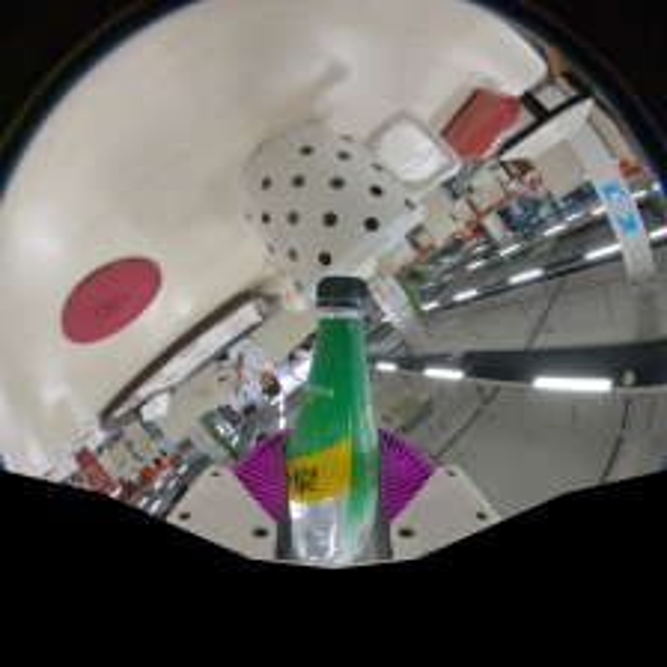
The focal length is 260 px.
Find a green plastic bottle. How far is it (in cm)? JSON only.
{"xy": [332, 454], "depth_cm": 10.0}
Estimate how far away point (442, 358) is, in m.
4.711
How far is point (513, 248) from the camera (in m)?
5.267
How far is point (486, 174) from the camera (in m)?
2.112
